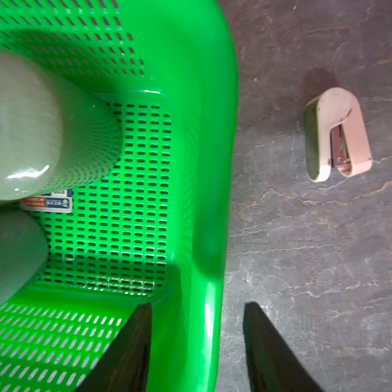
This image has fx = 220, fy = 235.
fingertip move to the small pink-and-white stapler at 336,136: Right 4.3 in / up 1.9 in / forward 4.4 in
